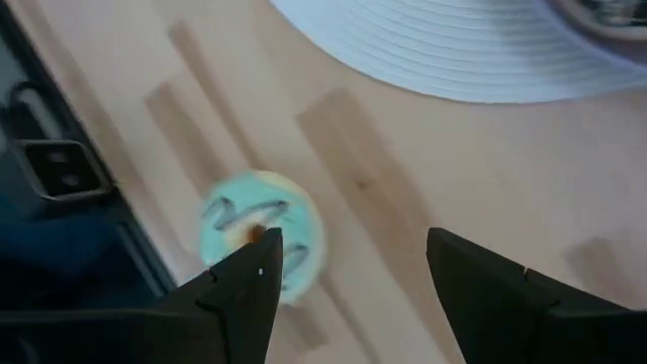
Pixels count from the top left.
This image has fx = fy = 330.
A straight line from the surface at x=354, y=274 to the surface at x=178, y=206 would be 5.1 inches long.
A straight line from the surface at x=32, y=180 to the surface at x=388, y=16 would be 9.0 inches long.
A straight line from the surface at x=451, y=342 to the surface at x=443, y=249 would be 5.4 inches long.
The surface at x=451, y=342 appears at a camera distance of 7.8 inches.
When the surface at x=354, y=274 and the surface at x=443, y=249 are compared by distance to the camera, the closer is the surface at x=443, y=249.
